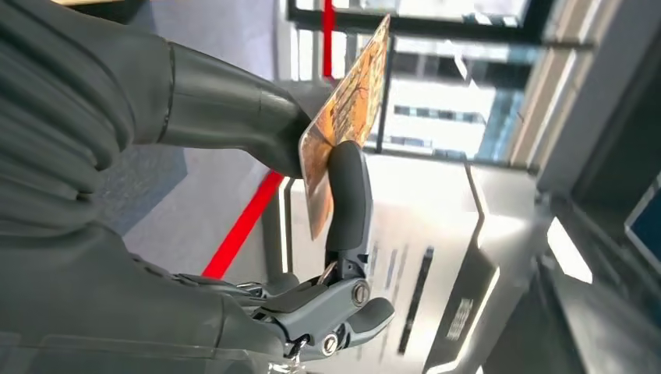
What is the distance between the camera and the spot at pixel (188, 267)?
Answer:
82.7 in
